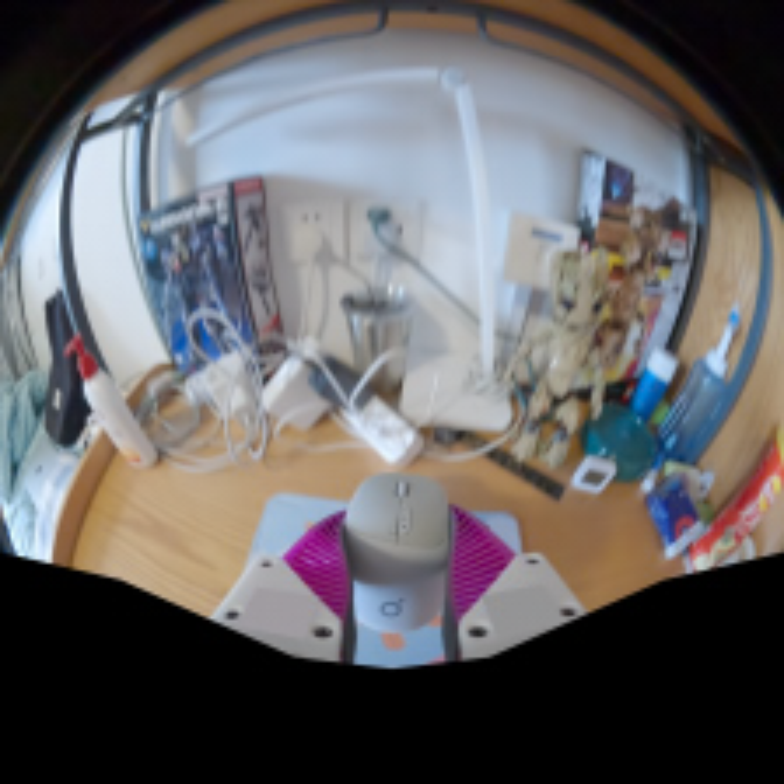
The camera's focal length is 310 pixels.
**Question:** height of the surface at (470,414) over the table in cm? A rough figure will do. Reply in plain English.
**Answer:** Relative to the table, the height of the surface at (470,414) is 2 cm.

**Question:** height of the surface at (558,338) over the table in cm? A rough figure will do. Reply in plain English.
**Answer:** The surface at (558,338) is 13 cm above the table.

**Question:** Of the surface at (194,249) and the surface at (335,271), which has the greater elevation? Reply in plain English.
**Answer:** Of the surface at (194,249) and the surface at (335,271), the surface at (194,249) is higher.

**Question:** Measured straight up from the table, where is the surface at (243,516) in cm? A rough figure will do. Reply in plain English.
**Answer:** Measured up from the table, the surface at (243,516) is at 0 cm.

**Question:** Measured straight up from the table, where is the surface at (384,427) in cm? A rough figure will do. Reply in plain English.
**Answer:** Relative to the table, the height of the surface at (384,427) is 4 cm.

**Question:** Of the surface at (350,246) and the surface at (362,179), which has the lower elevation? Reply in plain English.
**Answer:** The one that's lower is the surface at (350,246).

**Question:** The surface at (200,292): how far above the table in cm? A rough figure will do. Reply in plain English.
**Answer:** Measured up from the table, the surface at (200,292) is at 16 cm.

